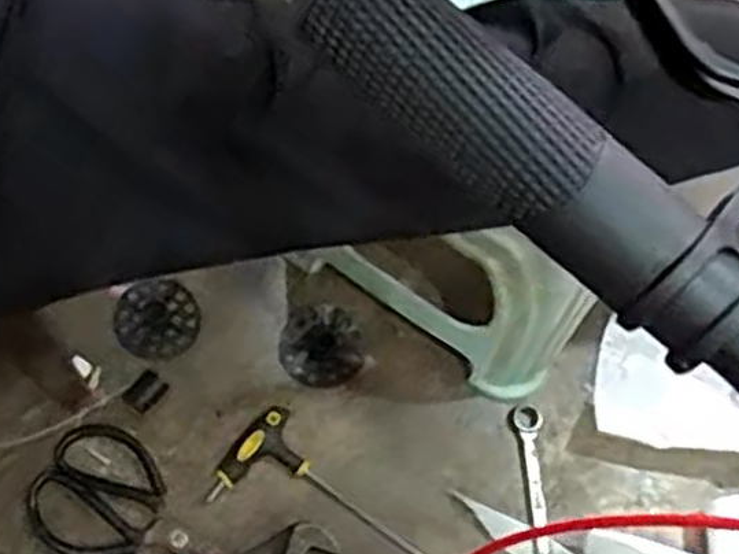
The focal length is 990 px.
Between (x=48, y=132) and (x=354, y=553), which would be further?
(x=354, y=553)

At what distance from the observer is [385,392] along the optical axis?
34.53 inches

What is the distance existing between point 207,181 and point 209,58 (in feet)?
0.23

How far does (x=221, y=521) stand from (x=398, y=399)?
19.1cm

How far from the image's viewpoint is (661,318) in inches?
9.98

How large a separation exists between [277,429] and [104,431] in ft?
0.49

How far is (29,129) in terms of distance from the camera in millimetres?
528

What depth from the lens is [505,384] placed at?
0.89 meters

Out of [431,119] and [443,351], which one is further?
[443,351]

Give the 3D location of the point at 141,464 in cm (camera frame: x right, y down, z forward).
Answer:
(-19.4, 15.9, 81.8)

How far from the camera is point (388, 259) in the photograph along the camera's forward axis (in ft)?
3.00

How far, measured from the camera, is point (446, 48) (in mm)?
261

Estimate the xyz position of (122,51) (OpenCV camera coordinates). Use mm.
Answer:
(-136, -122, 551)

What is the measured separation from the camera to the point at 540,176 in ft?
0.84

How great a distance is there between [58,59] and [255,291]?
38.3cm

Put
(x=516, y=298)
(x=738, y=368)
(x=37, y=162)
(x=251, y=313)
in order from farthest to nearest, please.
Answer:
1. (x=251, y=313)
2. (x=516, y=298)
3. (x=37, y=162)
4. (x=738, y=368)

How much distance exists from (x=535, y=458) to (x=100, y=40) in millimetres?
524

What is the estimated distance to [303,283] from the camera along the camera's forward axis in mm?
900

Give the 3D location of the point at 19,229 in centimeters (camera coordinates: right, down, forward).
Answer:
(-19.2, -2.6, 53.6)

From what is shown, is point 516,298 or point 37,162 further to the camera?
point 516,298

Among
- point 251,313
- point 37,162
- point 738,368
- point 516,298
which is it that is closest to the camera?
point 738,368

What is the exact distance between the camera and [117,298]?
2.877 feet
